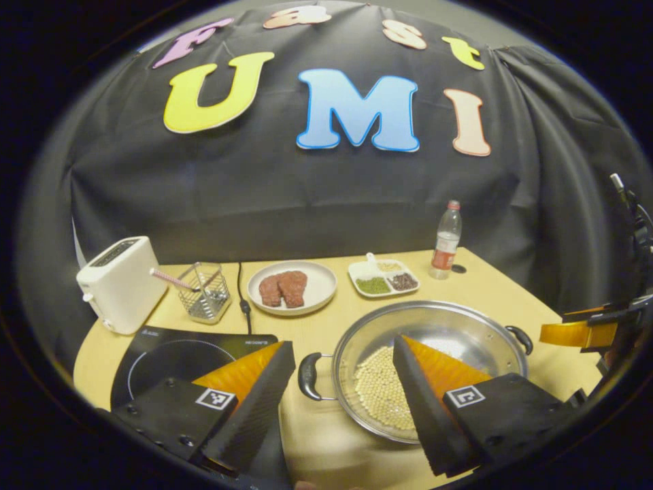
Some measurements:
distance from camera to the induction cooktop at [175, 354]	244 mm
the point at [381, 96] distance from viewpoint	490 mm
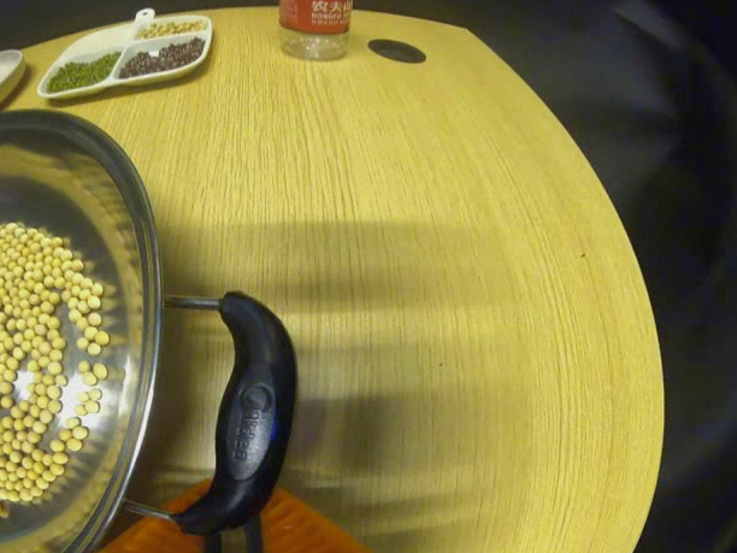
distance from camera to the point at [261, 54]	291 mm
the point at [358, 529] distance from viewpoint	141 mm
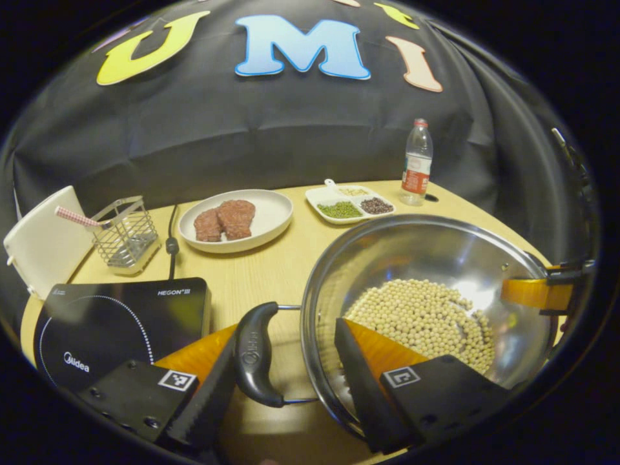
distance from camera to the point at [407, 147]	411 mm
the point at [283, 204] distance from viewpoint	404 mm
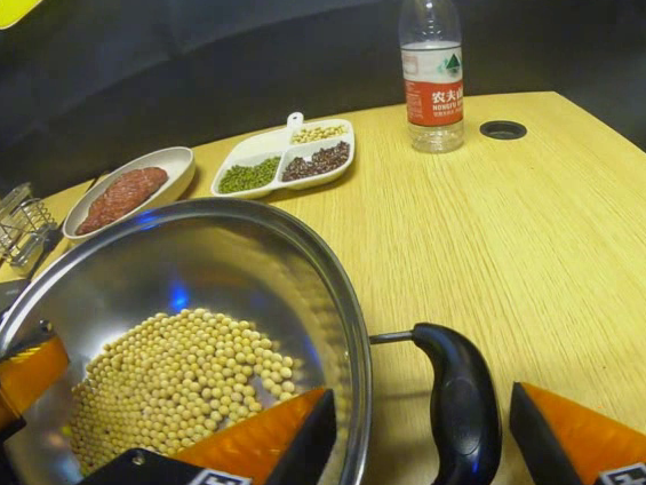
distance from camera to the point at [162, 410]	188 mm
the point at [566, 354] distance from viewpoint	153 mm
